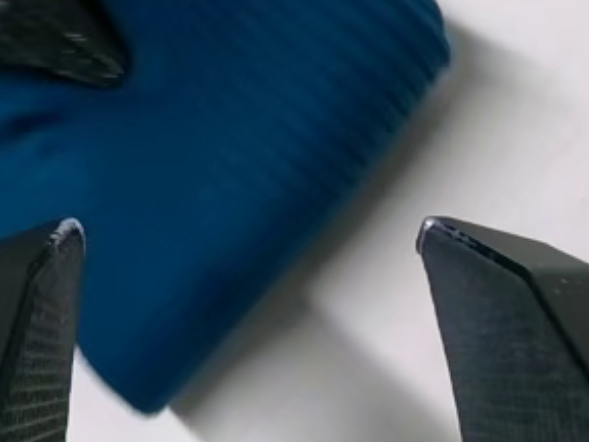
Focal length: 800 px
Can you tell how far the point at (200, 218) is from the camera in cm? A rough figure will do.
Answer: 14
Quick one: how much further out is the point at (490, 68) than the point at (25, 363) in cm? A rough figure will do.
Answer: 7
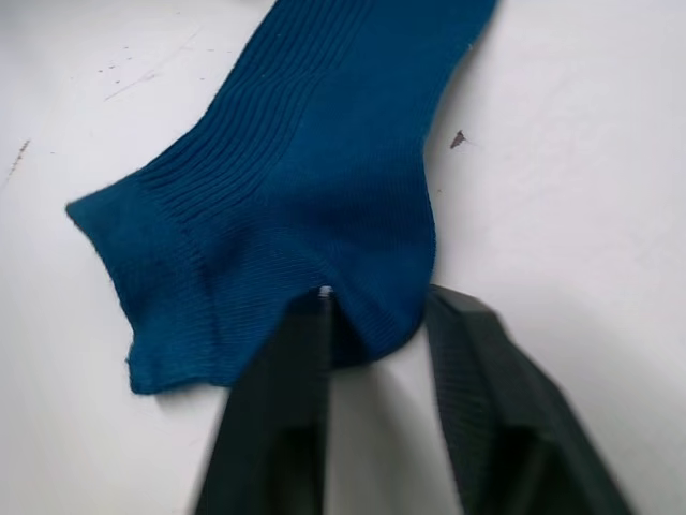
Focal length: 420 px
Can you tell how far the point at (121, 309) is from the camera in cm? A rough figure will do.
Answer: 11
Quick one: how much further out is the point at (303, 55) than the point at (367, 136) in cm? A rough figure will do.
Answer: 2
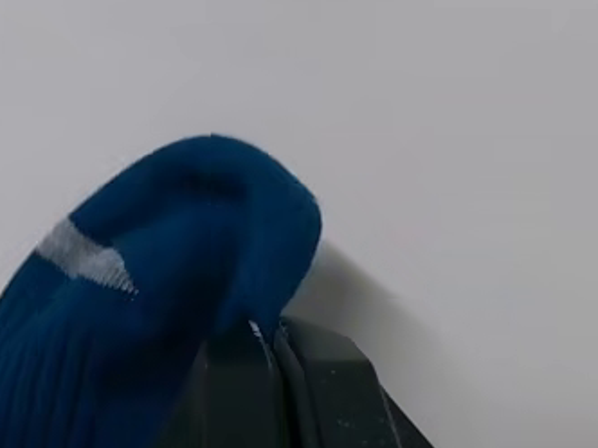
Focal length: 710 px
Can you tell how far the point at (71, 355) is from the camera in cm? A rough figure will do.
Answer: 10
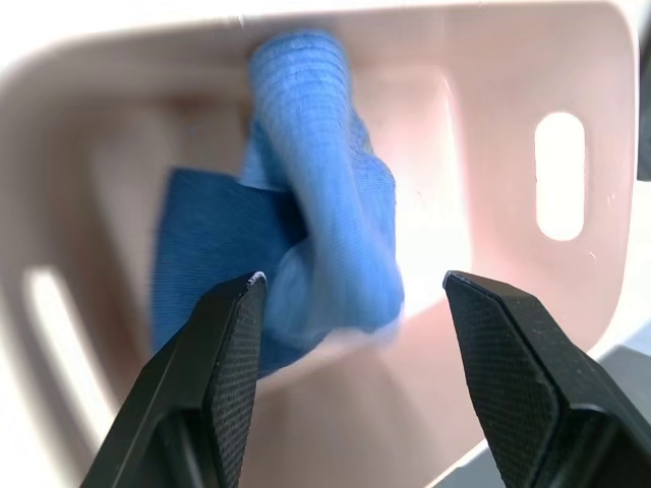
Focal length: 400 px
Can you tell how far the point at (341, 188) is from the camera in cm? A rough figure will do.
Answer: 10
